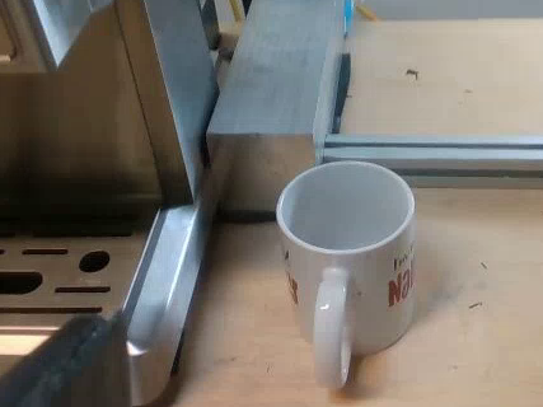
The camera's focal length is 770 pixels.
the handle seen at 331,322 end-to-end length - 0.067m
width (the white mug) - 0.075m
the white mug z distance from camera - 0.503m
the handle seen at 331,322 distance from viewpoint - 0.410m
